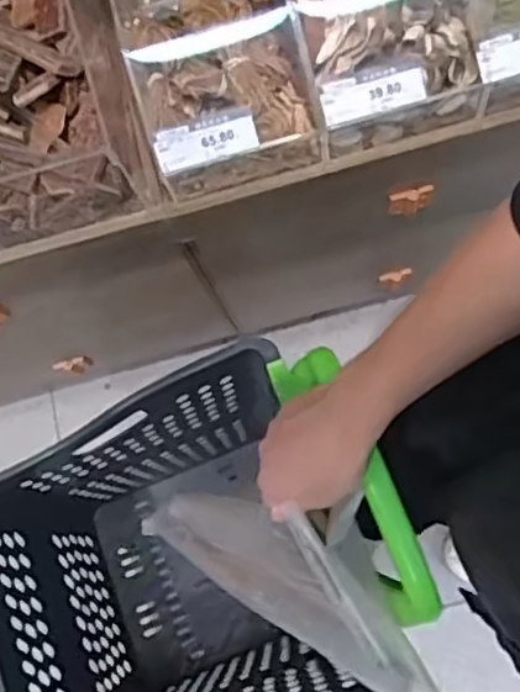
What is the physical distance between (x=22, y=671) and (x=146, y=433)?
31.5cm

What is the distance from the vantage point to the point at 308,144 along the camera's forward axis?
74.6cm

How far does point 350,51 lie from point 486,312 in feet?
1.218

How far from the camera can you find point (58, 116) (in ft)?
2.452

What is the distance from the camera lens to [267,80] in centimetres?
73.3

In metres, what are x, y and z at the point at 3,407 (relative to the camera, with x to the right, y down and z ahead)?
(-0.492, 0.114, 1.425)

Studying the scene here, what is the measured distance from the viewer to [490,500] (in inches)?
19.89

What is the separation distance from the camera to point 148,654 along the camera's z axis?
1244 mm

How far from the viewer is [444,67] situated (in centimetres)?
69.1

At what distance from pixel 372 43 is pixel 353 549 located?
467mm

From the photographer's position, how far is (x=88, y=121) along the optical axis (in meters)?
0.758

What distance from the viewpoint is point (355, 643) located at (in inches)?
24.31

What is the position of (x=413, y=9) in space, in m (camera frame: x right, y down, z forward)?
(0.150, -0.331, 0.696)

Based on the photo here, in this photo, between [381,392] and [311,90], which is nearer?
[381,392]

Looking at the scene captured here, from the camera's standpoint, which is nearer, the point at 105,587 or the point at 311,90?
the point at 311,90

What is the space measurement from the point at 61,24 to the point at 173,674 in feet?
3.261

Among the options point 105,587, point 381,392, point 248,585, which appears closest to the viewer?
point 381,392

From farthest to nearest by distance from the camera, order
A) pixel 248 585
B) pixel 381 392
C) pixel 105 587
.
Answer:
pixel 105 587
pixel 248 585
pixel 381 392

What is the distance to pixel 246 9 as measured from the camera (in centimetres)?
68.6

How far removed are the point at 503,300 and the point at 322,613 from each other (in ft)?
1.085

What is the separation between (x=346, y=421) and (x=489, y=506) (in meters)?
0.109

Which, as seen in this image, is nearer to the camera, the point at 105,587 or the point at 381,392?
the point at 381,392

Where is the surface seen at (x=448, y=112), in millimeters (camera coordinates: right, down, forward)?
(193, -240, 739)
